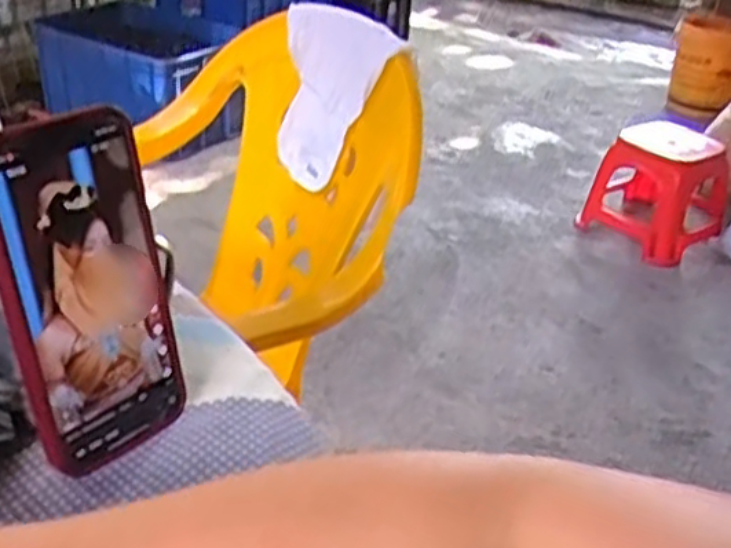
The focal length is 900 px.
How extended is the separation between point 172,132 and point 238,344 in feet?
2.024

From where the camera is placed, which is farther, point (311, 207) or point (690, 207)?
point (690, 207)

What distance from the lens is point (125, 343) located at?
16.78 inches

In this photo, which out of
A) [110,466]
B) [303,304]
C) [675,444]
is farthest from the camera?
[675,444]

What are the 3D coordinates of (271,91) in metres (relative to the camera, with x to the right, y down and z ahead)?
(-0.108, -0.210, 1.034)

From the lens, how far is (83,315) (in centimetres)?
40.5

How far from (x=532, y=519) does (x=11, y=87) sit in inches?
80.48

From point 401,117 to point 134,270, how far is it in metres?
0.488

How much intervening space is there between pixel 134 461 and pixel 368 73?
564 millimetres

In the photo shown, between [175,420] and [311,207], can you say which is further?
[311,207]

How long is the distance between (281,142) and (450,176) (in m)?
1.223

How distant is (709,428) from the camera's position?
1817 millimetres

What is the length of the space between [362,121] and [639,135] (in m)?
1.811

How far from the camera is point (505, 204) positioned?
227.0 cm

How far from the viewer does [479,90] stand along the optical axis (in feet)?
8.140

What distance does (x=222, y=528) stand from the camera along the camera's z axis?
0.301m

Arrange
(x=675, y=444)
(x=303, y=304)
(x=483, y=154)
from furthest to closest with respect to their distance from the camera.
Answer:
1. (x=483, y=154)
2. (x=675, y=444)
3. (x=303, y=304)

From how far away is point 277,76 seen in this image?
1.018 m

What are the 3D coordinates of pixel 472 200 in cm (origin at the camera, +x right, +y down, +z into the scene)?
(26.7, -18.3, 222.3)

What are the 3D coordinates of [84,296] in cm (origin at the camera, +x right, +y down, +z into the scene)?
(-12.6, 1.0, 40.4)

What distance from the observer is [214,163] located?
2.097 meters

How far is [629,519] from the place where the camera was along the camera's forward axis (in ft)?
1.010

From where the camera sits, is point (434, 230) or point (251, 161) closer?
point (251, 161)
